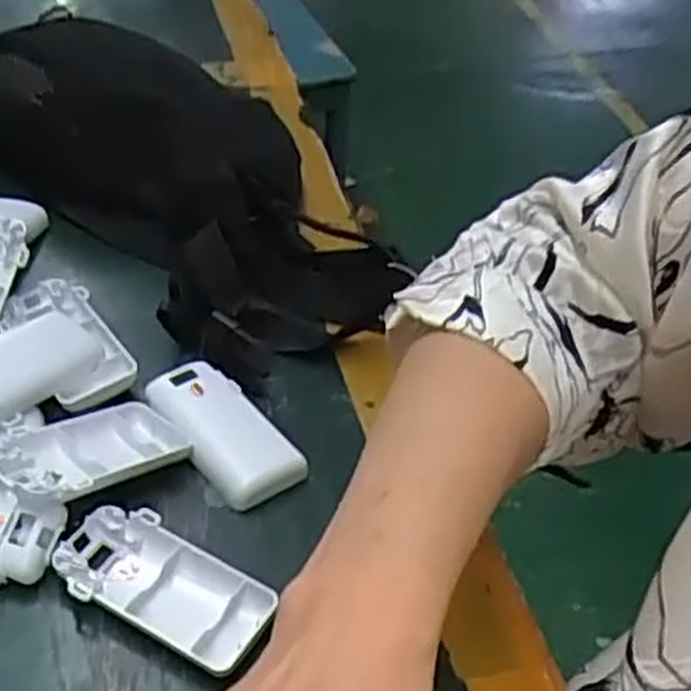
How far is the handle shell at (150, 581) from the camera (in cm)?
39.2
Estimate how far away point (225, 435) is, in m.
0.451
